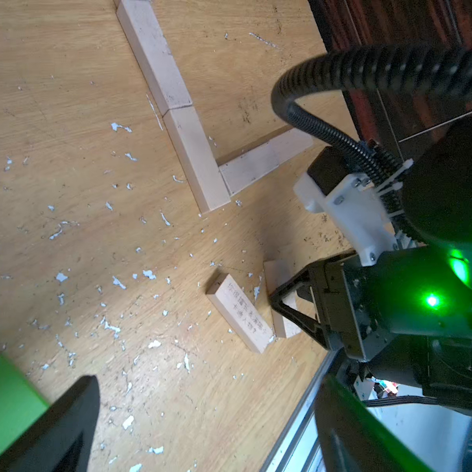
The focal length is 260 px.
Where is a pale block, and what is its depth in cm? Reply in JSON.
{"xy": [230, 300], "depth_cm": 23.4}
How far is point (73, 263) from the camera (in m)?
0.178
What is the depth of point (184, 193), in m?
0.240
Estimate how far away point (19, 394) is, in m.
0.140
